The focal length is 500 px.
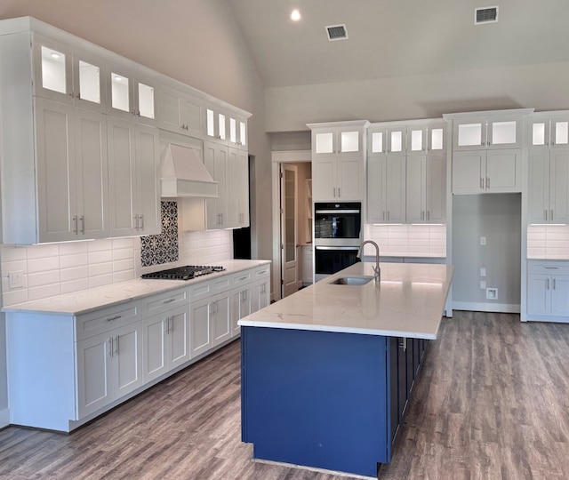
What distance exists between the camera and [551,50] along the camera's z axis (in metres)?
6.68

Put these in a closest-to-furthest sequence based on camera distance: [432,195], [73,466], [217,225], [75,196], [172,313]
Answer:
[73,466] < [75,196] < [172,313] < [217,225] < [432,195]

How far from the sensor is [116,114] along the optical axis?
13.2 feet

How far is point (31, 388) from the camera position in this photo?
11.5 ft

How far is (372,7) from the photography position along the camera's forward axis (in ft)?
21.1

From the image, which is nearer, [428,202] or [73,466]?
[73,466]

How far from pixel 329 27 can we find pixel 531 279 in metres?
4.31

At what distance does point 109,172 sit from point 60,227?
683 millimetres

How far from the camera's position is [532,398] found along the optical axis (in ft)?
13.3

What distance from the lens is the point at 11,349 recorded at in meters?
3.52

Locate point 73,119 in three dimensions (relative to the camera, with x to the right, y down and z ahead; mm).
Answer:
(-1502, -857, 3588)

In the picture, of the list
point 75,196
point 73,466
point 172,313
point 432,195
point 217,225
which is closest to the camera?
point 73,466

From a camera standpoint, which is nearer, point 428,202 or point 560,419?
point 560,419

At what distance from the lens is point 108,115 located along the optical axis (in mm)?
3938

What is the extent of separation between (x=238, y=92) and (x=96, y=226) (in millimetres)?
3959

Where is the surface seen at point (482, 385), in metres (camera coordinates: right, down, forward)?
(1.72, 1.26, 4.38)

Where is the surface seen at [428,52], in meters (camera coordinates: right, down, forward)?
(2.00, -2.60, 6.97)

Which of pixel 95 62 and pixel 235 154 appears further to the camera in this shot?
pixel 235 154

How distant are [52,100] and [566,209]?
6.26 metres

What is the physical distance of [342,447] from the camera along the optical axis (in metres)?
2.88

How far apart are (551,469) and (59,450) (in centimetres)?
300

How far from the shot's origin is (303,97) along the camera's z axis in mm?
7961

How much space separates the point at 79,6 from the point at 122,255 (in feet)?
7.04
